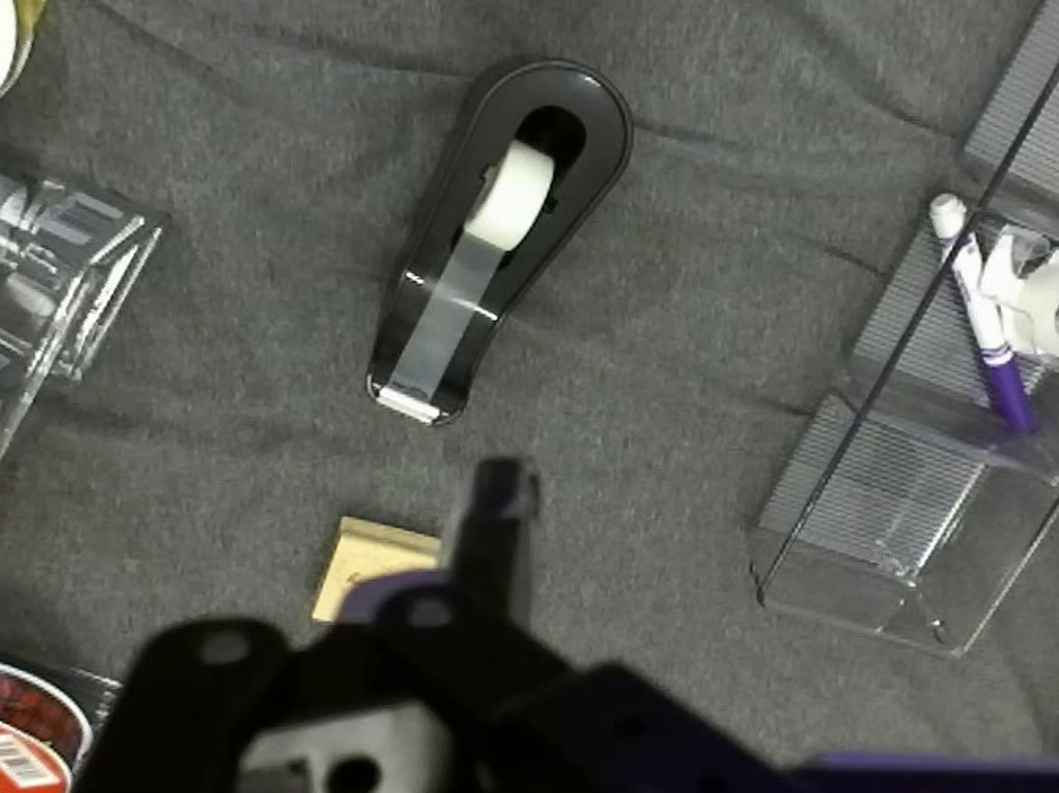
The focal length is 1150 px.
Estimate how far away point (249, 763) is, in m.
0.095
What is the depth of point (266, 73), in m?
0.483
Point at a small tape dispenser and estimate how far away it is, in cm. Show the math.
Pixel: (538, 149)
Edge pixels: (405, 413), (579, 66)
Span in pixels = sqrt((579 - 405)^2 + (413 - 66)^2) = 388 px
Real span ≈ 16.1 cm
Distance from the camera = focal length * real span / span in pixels = 1150 * 16.1 / 388 = 47.7 cm
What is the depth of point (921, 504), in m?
0.647
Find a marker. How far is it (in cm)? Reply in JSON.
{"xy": [949, 212], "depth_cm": 56.9}
